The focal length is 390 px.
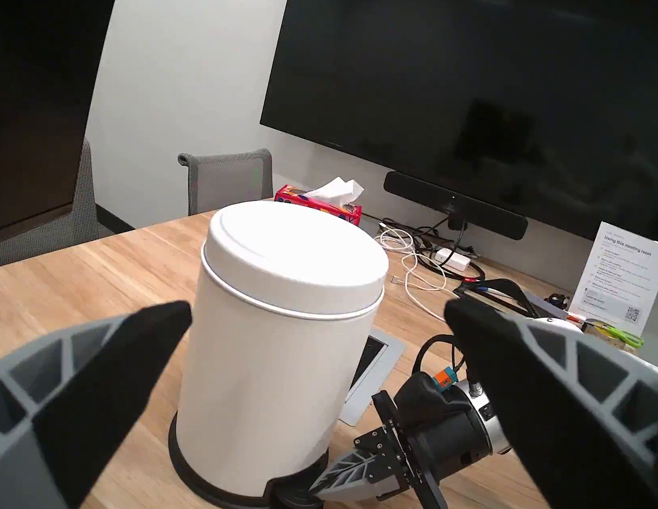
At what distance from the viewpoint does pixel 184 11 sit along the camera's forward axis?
1686mm

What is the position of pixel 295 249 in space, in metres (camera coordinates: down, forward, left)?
(-0.002, 0.315, 0.027)

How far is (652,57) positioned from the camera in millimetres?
867

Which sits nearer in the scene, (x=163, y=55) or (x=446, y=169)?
(x=446, y=169)

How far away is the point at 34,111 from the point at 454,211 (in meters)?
1.132

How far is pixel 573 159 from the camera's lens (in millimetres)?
1038

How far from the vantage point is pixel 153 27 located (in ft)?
5.915

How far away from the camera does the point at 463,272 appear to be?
3.767 ft

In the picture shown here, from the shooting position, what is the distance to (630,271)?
1007mm

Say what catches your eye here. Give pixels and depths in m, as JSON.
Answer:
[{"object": "black foot pedal", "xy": [293, 497], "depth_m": 0.371}, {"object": "white trash can", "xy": [277, 375], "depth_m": 0.316}]

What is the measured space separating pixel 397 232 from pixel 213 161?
63.7cm

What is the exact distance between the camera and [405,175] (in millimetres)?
1271

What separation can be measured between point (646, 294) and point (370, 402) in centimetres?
92.4

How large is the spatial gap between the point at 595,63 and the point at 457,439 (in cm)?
109.5

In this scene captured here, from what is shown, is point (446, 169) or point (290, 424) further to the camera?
point (446, 169)

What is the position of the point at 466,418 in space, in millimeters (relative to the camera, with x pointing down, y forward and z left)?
(150, 354, -124)

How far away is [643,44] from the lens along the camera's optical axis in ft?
2.849

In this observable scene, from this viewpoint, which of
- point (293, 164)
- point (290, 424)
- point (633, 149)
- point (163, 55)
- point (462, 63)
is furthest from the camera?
point (163, 55)
